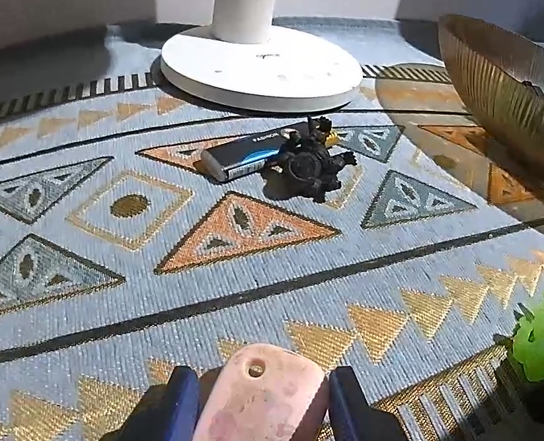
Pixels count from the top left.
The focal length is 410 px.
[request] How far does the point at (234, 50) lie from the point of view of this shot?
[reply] 297 millimetres
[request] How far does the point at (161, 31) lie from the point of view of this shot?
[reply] 344 millimetres
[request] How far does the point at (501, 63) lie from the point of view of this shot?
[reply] 377 millimetres
